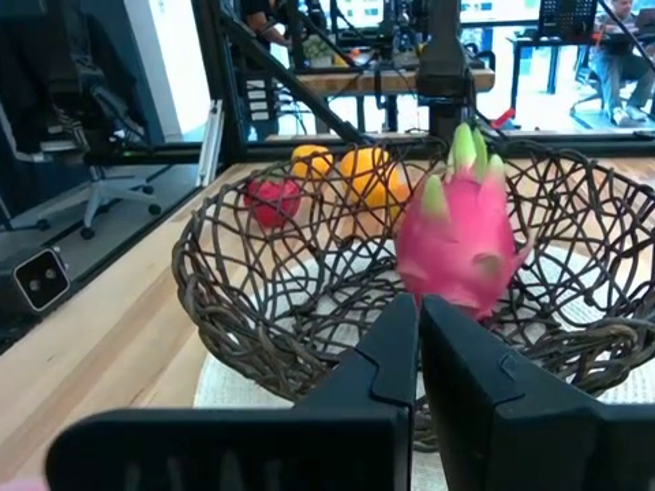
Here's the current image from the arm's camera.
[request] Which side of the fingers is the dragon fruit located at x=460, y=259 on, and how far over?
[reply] For the dragon fruit located at x=460, y=259: 3.6 cm right.
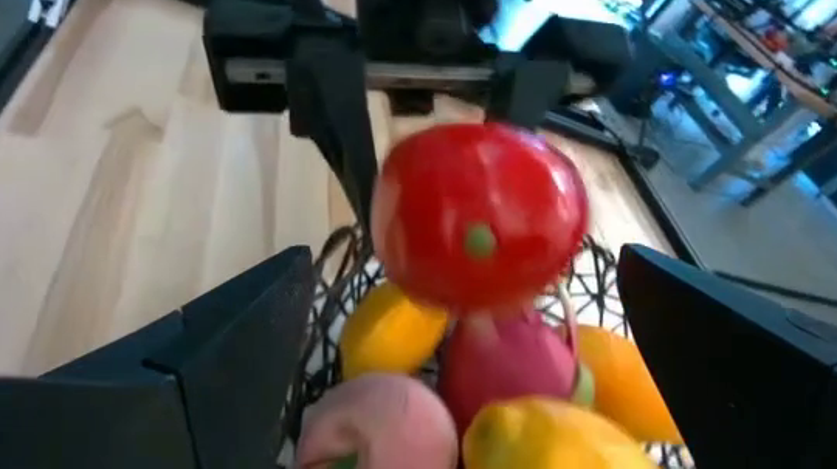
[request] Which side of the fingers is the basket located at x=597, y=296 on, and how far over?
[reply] For the basket located at x=597, y=296: 15.0 cm right.
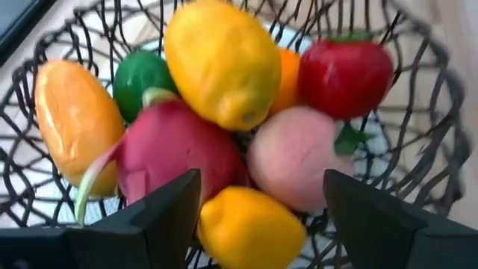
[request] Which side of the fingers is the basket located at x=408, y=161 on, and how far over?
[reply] For the basket located at x=408, y=161: 16.0 cm right.
